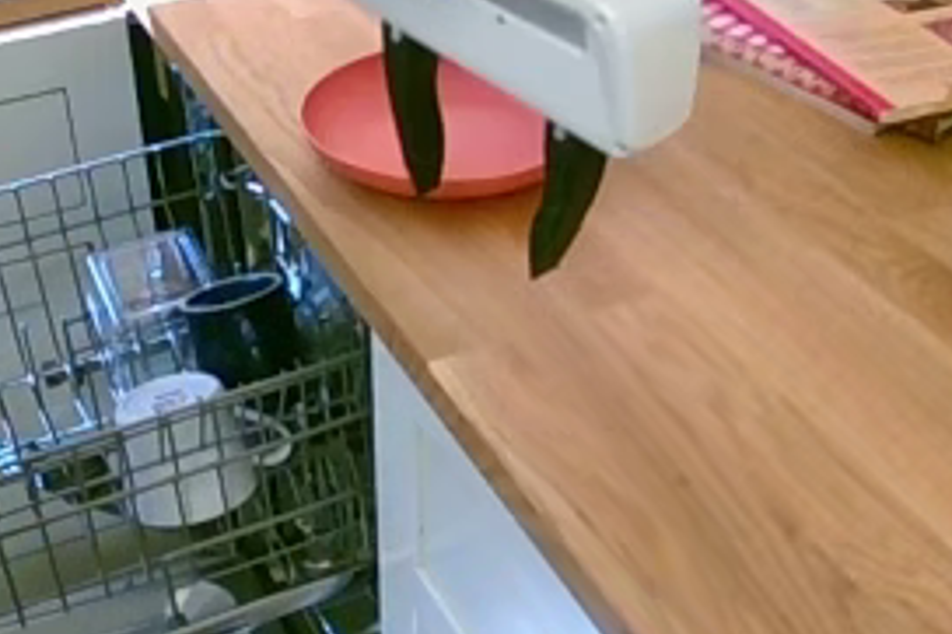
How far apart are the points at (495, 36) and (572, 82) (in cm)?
4.6
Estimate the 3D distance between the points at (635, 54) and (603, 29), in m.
0.016
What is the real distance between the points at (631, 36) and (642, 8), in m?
0.011
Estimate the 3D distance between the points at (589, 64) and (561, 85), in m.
0.021
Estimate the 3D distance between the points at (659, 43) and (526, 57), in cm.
6.7
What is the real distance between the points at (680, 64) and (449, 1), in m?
0.114
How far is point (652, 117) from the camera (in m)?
0.537
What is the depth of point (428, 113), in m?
0.673
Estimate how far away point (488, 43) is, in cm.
59.1
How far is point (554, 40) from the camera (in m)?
0.554
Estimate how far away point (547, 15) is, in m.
0.555
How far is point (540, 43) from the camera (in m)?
0.562
